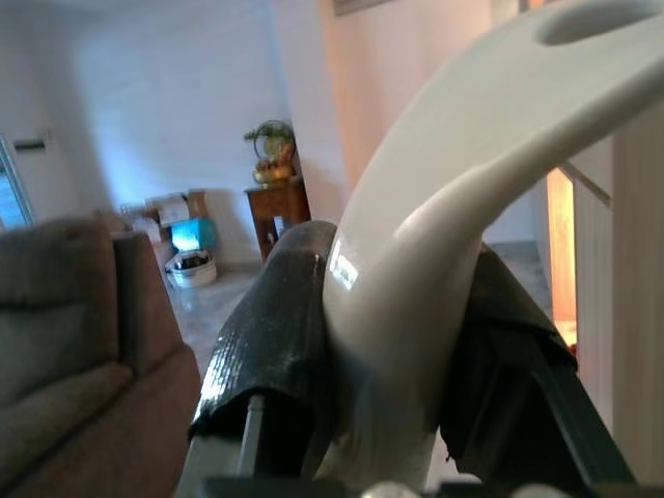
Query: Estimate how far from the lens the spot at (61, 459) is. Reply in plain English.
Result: The spot at (61, 459) appears at a camera distance of 912 millimeters.
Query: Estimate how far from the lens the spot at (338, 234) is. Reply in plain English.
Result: Looking through the camera, the spot at (338, 234) is about 62 millimeters away.
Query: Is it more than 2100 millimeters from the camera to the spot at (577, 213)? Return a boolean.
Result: False
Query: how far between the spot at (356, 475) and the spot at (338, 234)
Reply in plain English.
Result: The direct distance between the spot at (356, 475) and the spot at (338, 234) works out to 43 millimeters.
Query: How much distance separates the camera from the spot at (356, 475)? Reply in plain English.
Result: The z-distance from the camera to the spot at (356, 475) is 73 millimeters.
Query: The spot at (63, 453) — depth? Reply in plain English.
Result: The estimated depth of the spot at (63, 453) from the camera is 916 millimeters.
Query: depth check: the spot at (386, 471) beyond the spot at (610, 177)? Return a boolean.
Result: False
